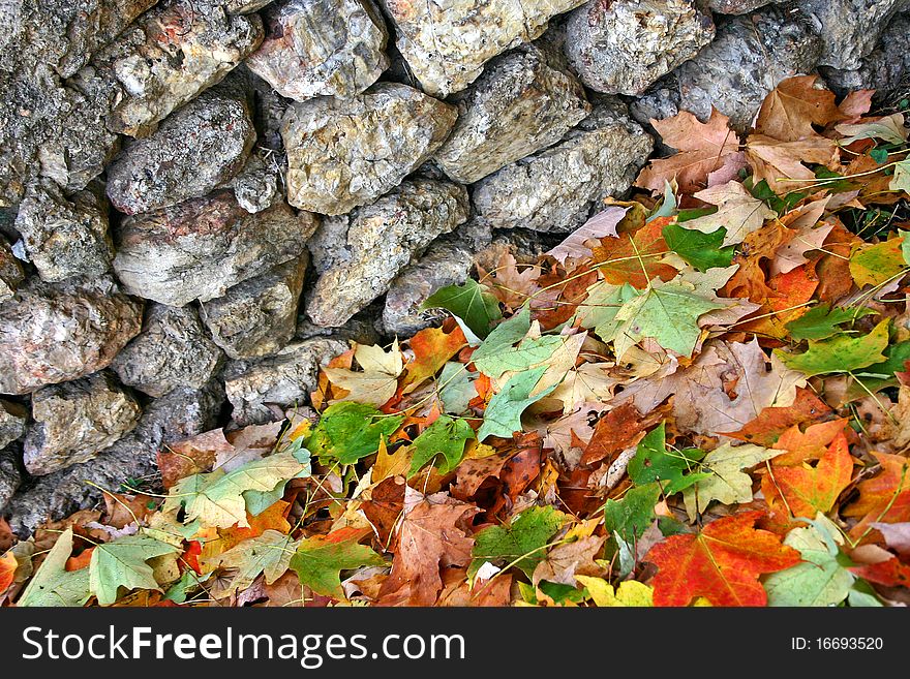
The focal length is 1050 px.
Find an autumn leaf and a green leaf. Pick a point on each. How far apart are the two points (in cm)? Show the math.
Autumn leaf: pixel (719, 563), depth ≈ 80.1 cm
Green leaf: pixel (237, 489), depth ≈ 100.0 cm
Offset across the image ≈ 41.1 cm
Depth offset = 100.0 - 80.1 = 19.9 cm
Straight-line distance = sqrt(offset across the image^2 + depth offset^2) = sqrt(41.1^2 + 19.9^2) = 45.7 cm
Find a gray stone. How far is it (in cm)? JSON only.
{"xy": [205, 247], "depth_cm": 99.4}
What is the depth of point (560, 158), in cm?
107.3
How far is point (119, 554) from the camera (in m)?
0.974
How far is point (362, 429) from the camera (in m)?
1.021
